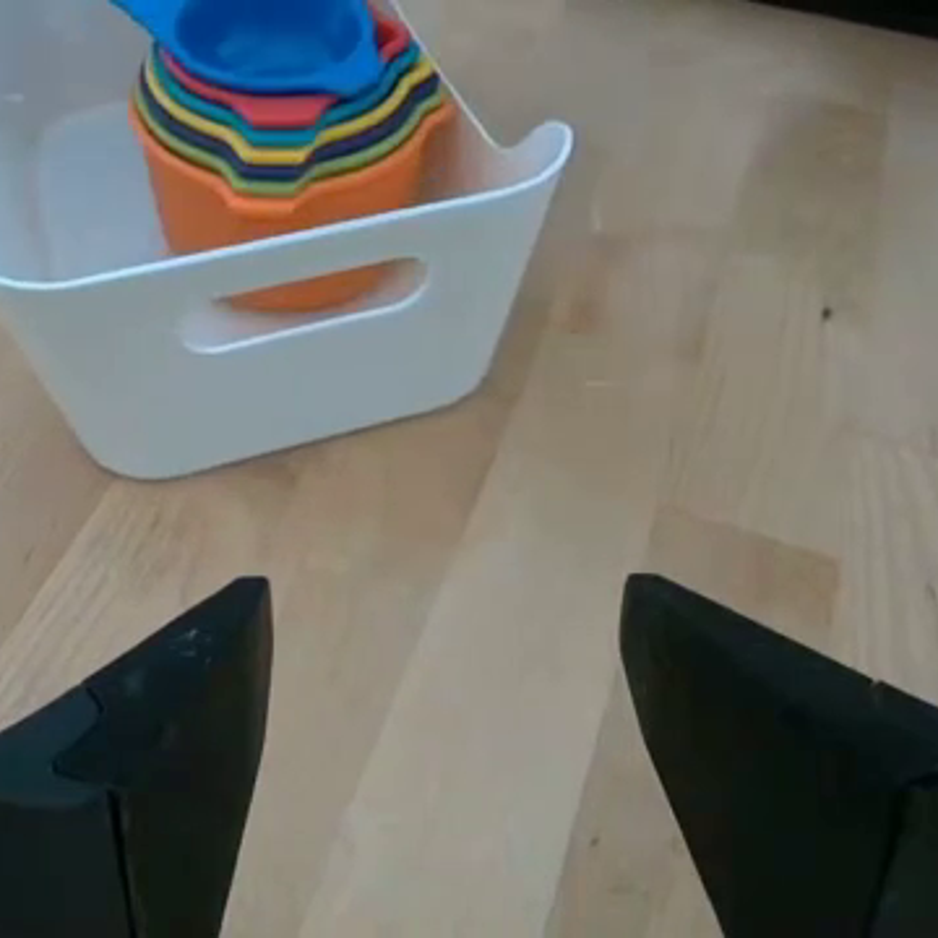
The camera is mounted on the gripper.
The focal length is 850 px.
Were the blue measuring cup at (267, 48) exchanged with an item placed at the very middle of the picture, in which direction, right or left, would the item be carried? left
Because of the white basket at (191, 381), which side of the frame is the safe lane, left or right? right
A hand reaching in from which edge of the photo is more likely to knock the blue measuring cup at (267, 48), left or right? left
